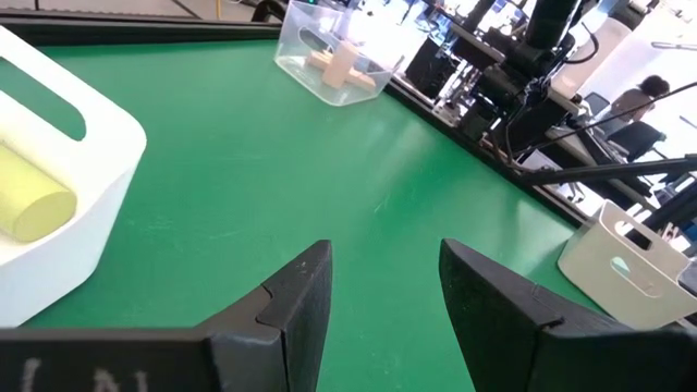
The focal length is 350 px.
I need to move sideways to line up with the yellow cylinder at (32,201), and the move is 16.0 cm left.
